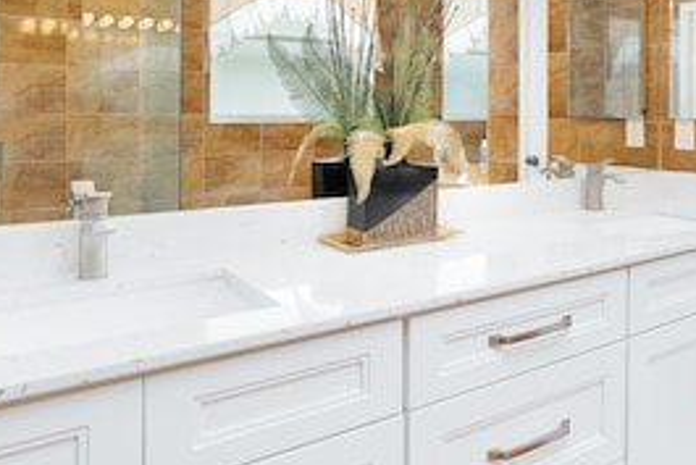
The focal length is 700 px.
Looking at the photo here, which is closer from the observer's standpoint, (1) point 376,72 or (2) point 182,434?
(2) point 182,434

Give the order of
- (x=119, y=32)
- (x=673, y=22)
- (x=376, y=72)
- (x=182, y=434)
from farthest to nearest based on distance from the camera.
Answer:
1. (x=673, y=22)
2. (x=376, y=72)
3. (x=119, y=32)
4. (x=182, y=434)

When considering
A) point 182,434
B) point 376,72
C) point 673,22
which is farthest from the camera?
point 673,22

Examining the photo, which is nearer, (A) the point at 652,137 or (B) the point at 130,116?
(B) the point at 130,116

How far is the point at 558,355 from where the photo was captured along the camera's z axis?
1429 millimetres

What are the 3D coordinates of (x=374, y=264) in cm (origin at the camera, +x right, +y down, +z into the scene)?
(7, 6, 152)

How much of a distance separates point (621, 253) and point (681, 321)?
0.31m

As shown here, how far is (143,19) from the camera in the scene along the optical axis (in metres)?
1.50

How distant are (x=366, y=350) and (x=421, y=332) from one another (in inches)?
4.2

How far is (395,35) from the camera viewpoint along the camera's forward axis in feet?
5.81

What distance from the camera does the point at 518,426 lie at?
141 centimetres

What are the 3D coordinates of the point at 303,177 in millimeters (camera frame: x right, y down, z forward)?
(-92, -140, 1733)

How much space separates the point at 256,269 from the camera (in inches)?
59.6

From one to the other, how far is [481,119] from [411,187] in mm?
445

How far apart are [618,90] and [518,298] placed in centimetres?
123

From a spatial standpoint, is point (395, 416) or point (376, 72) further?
point (376, 72)

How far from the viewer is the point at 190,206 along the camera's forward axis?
163 centimetres

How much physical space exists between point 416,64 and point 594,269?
29.2 inches

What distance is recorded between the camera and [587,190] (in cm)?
218

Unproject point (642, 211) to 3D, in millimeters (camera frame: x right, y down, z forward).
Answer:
(974, -60, 2186)

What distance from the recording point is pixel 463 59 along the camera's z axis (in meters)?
1.91

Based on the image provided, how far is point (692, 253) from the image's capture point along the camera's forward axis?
1.62 metres

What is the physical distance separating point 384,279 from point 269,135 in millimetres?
507
